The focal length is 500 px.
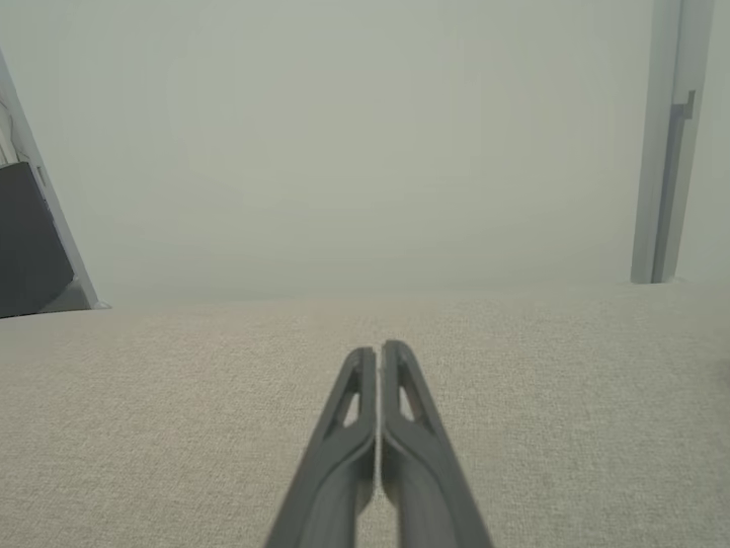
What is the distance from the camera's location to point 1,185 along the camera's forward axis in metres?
1.546

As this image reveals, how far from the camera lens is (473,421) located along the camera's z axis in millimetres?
300

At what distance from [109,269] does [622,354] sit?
918 mm

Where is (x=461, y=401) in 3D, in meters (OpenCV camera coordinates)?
(0.063, 0.084, 0.322)

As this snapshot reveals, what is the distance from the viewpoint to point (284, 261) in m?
0.878

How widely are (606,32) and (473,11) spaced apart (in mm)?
175

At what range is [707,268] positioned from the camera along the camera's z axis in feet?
2.377

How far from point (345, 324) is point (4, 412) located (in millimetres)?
312

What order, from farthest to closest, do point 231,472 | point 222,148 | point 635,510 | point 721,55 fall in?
point 222,148 → point 721,55 → point 231,472 → point 635,510

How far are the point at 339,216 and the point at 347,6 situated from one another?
29.6 centimetres

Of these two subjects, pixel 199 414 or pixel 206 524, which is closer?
pixel 206 524

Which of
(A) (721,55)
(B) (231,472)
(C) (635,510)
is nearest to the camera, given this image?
(C) (635,510)

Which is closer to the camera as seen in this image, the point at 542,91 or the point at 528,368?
the point at 528,368

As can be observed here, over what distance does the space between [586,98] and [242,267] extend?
605mm

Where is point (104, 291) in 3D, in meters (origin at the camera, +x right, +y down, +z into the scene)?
(-0.513, 0.035, 0.991)

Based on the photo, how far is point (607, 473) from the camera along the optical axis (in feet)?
0.816

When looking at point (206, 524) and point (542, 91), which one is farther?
point (542, 91)

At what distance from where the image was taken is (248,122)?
2.647 ft

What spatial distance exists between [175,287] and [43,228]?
1201 millimetres

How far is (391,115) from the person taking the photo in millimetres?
758

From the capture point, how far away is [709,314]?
1.251 feet

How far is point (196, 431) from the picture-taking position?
34.8 cm

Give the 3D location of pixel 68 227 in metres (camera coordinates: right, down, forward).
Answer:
(-0.555, -0.086, 0.949)
